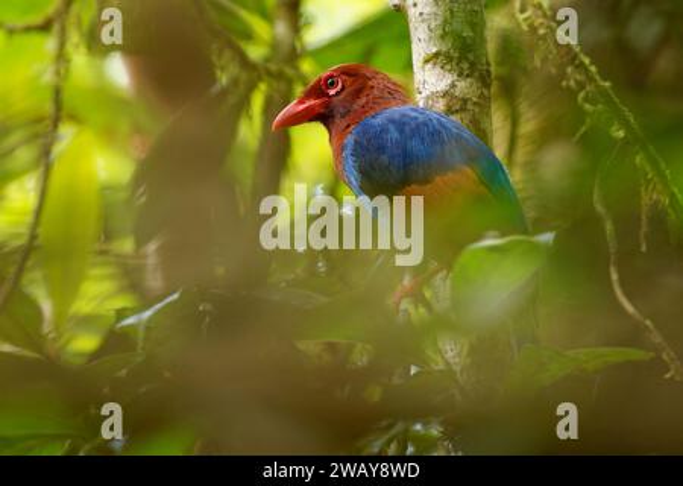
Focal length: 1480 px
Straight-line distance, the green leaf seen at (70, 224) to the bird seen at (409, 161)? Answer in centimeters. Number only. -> 22.9
